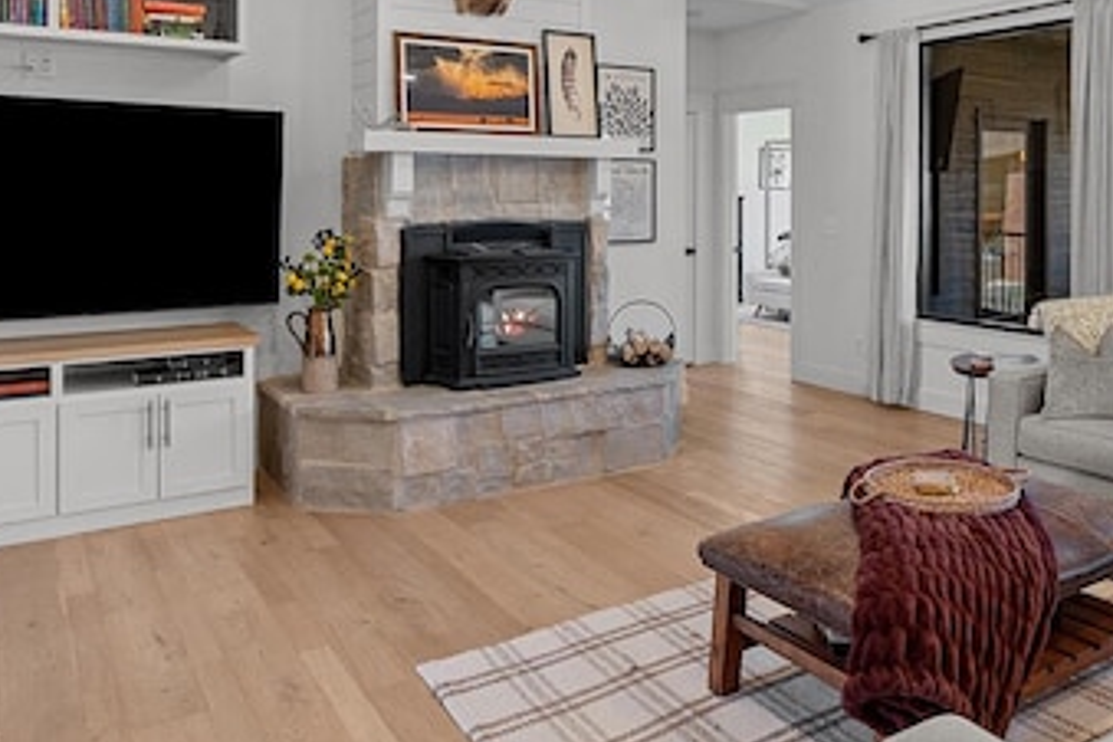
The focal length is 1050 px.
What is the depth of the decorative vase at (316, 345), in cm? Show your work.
Endpoints: (311, 306), (315, 394)
Physical size: about 38.6 cm
Size in pixels = sqrt((315 - 311)^2 + (394 - 306)^2) = 88 px
Depth = focal length * physical size / size in pixels = 1050 * 38.6 / 88 = 460.6 cm
